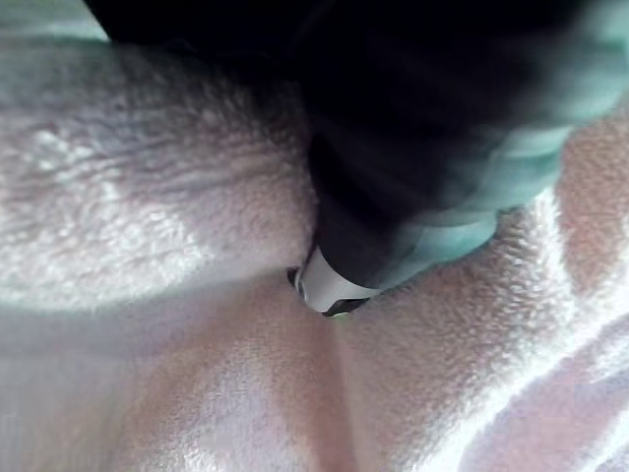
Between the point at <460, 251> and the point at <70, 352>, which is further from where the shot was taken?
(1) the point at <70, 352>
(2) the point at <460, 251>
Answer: 1
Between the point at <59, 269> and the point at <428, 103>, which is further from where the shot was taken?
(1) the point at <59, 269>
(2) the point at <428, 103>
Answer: 1
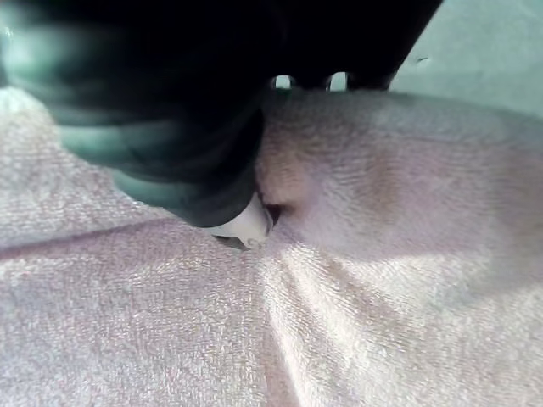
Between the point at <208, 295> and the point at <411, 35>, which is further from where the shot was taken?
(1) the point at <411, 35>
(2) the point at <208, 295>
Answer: 2
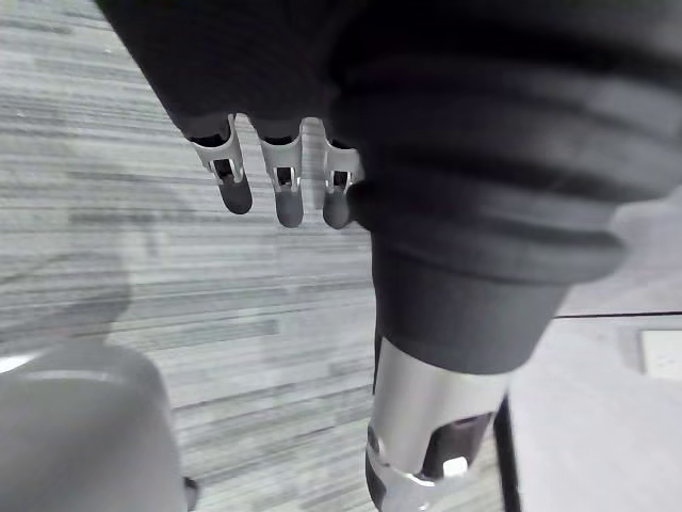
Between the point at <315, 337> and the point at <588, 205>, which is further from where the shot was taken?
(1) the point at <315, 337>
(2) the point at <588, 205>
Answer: 1
